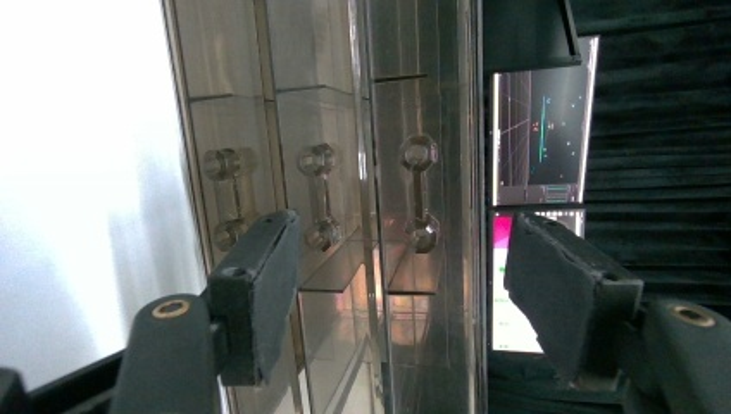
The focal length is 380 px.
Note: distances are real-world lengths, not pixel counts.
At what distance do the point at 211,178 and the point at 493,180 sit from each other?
1473mm

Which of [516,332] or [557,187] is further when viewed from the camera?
[516,332]

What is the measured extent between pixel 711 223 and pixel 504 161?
1.025 metres

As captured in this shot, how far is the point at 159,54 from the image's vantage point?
12.6 centimetres

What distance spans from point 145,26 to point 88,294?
0.085m

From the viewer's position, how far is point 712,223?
1637 mm

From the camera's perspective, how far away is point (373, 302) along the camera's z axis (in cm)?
11.4

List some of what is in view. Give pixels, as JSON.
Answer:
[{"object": "clear drawer box", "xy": [345, 173]}]

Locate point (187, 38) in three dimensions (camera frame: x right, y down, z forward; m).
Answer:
(-0.062, -0.058, 0.129)

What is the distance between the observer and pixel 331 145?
0.125 metres

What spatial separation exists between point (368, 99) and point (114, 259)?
9.0 centimetres

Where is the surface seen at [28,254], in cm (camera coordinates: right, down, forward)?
(-8.0, 1.1, 8.9)

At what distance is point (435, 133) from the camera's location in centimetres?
11.7

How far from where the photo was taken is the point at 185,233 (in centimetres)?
13.8

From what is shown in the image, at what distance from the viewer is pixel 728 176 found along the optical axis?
1.586 m

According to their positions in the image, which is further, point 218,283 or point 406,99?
point 406,99

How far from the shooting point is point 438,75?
4.47 inches

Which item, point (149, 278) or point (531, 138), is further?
point (531, 138)
